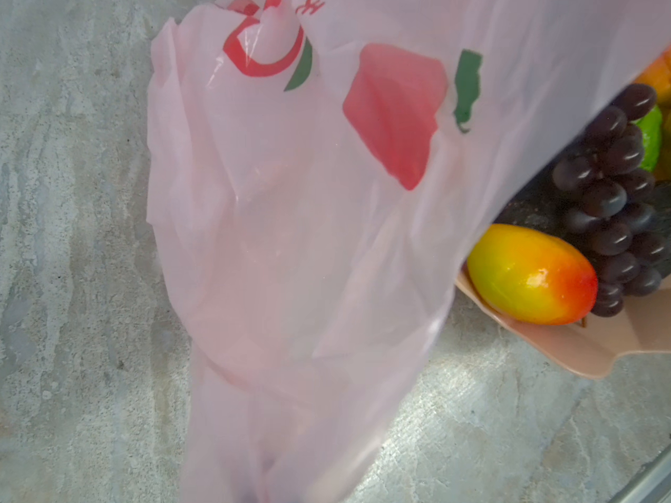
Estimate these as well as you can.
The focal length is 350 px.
1. Estimate the true distance between pixel (648, 273) and pixel (426, 377). I need it in cm.
14.0
2. depth from camera for pixel (426, 377)
I need it in cm.
27.4
3. How far is pixel (134, 188) from pixel (599, 383)? I need it in cm.
38.2
4. what depth is pixel (538, 347) at
I need it in cm.
22.9
5. what is distance between pixel (120, 196) and pixel (90, 75)
I need it in cm.
9.6
